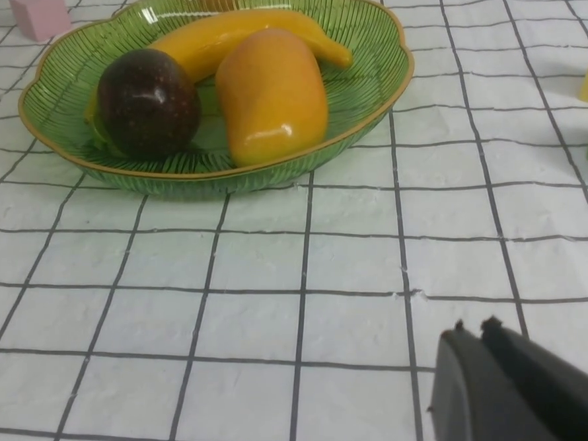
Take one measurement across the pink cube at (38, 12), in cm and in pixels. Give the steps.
Real size ≈ 4.5 cm
Opposite edges: (16, 21), (65, 3)
Apparent size = √((65 - 16)² + (21 - 3)²) = 52 px
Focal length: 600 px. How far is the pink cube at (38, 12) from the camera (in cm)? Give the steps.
Depth = focal length · real size / apparent size = 600 · 4.5 / 52 = 51.9 cm
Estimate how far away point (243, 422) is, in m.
0.243
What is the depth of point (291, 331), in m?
0.272
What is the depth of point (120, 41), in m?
0.465
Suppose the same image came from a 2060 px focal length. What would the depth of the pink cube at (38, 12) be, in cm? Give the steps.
Depth = focal length · real size / apparent size = 2060 · 4.5 / 52 = 178.3 cm
